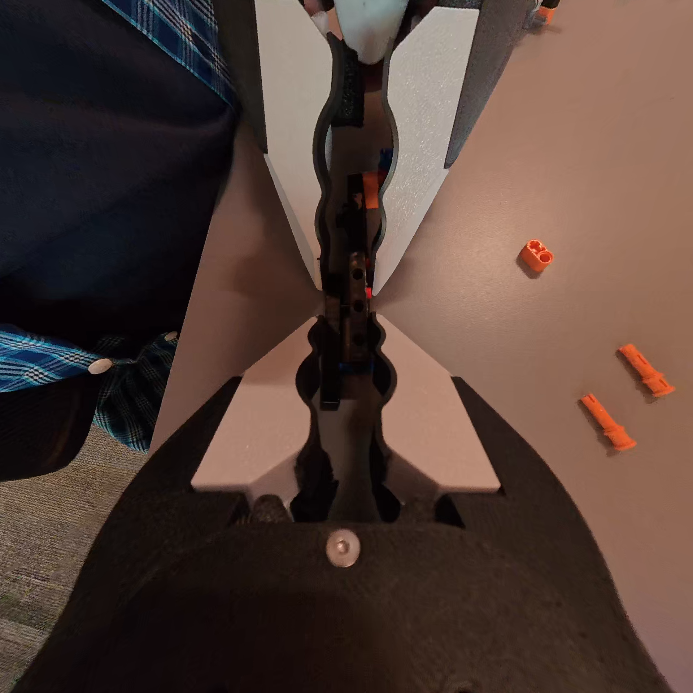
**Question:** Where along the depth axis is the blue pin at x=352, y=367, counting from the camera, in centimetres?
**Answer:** Roughly 14.6 cm.

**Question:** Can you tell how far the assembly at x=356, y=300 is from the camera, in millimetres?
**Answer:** Roughly 139 mm.

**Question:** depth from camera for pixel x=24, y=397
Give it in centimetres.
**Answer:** Roughly 16.2 cm.

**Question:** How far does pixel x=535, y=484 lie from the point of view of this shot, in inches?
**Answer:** Roughly 2.5 in.

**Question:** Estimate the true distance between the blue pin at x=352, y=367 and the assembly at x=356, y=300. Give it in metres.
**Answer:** Roughly 0.034 m.

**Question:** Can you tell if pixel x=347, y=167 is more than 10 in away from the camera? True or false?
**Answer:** False.

